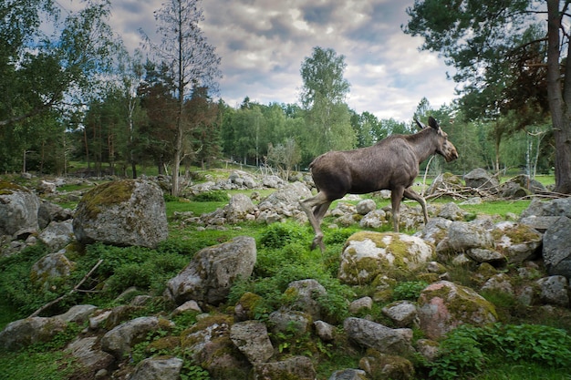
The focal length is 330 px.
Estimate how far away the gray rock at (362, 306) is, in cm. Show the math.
Opposite edges: (348, 309), (373, 301)
Real size ≈ 35.2 cm
Size in pixels = √((373 − 348)² + (309 − 301)²) = 26 px
Depth = focal length × real size ÷ size in pixels = 330 × 35.2 ÷ 26 = 446.8 cm
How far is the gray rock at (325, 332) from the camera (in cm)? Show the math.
Opposite edges: (314, 331), (335, 331)
Real size ≈ 24.7 cm
Size in pixels = 335 − 314 = 21 px
Depth = focal length × real size ÷ size in pixels = 330 × 24.7 ÷ 21 = 388.1 cm
